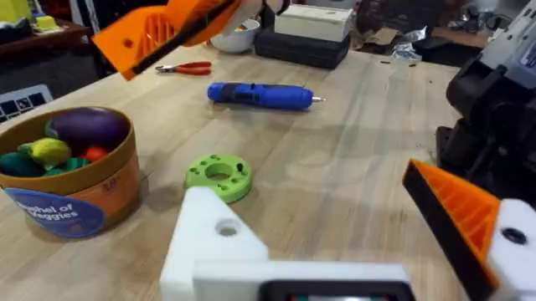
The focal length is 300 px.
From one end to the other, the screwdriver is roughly 0.24 m.
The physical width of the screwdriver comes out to 0.05 m.
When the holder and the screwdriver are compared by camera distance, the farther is the screwdriver.
